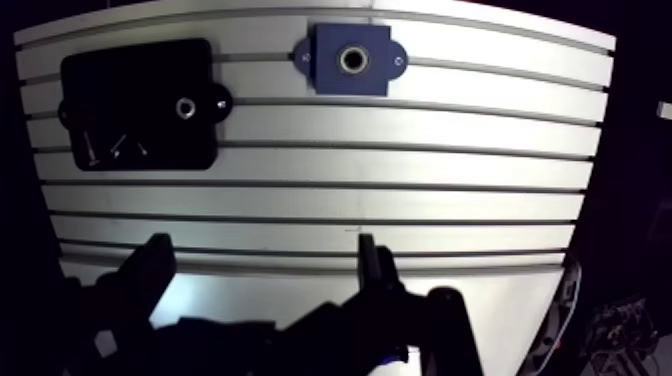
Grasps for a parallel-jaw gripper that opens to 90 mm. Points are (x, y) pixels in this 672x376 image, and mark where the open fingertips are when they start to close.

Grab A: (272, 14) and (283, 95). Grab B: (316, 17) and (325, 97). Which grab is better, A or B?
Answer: B

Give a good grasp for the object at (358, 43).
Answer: [[339, 98], [341, 16]]

